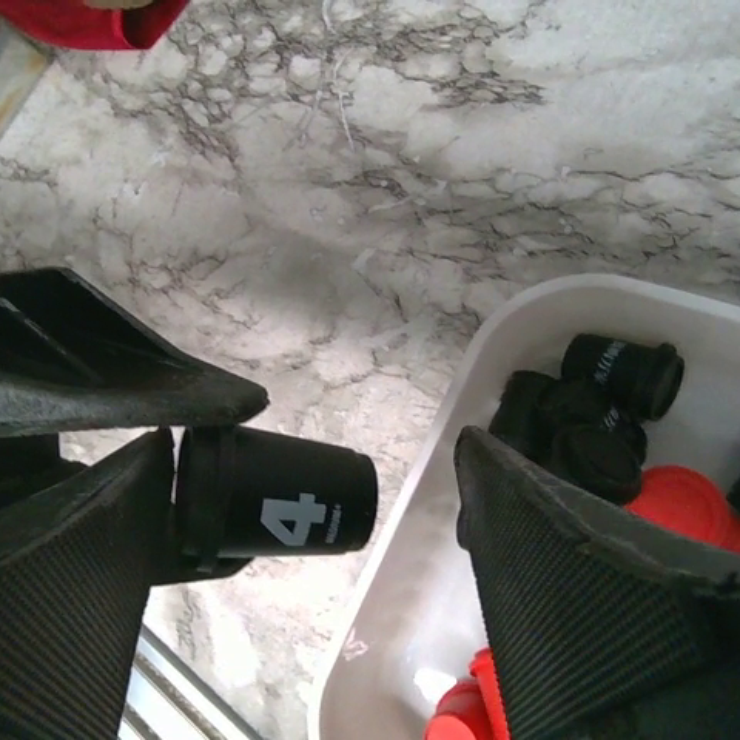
**Question:** how far away is the shallow white tray at (410, 639) from the camera in this shot
**Answer:** 29.9 centimetres

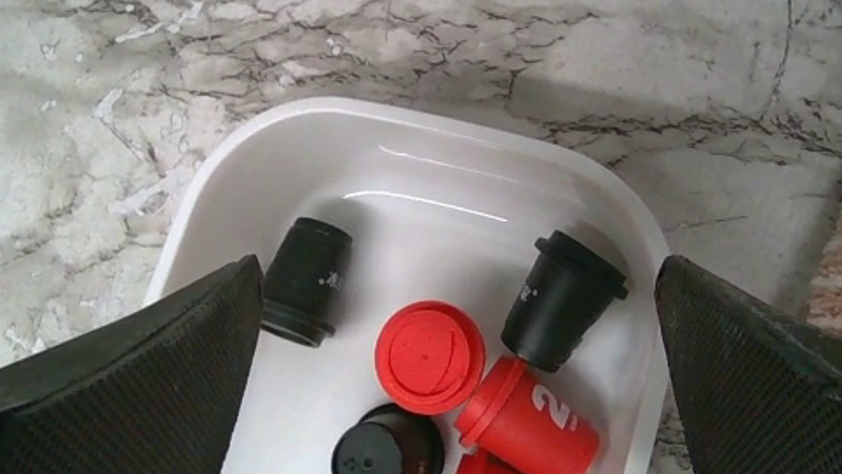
**Question:** how far away is the shallow white plastic basket at (443, 203) from the camera in this shot
**Answer:** 27.0 centimetres

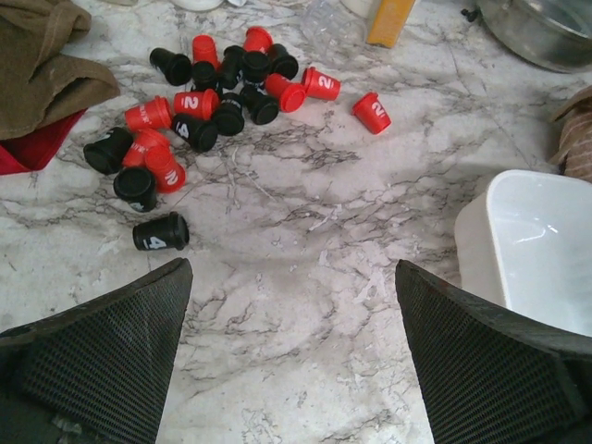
**Question:** how far away is the brown cloth at (48, 85) from the camera in this shot
**Answer:** 35.3 centimetres

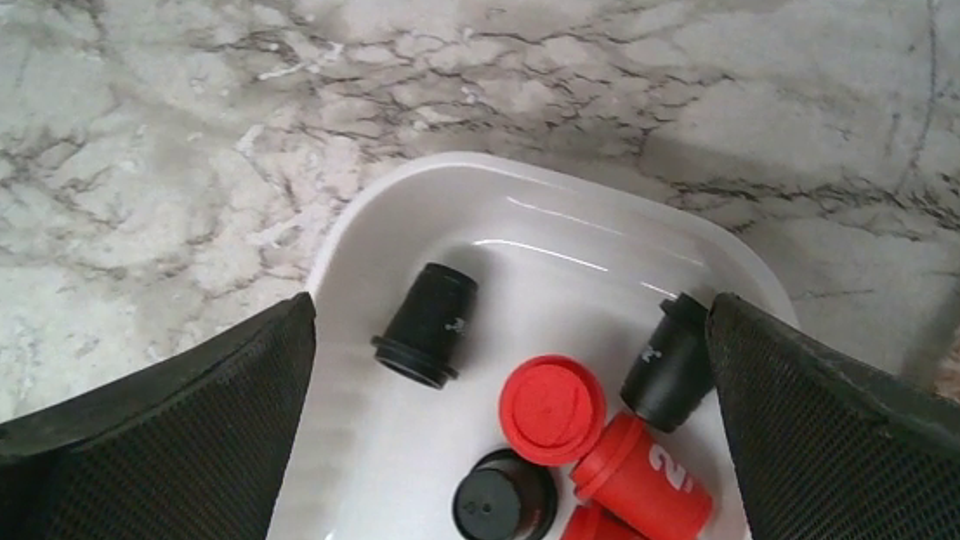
**Question:** how far away is the black coffee capsule at (504, 504) from the camera in this shot
**Answer:** 22.5 centimetres

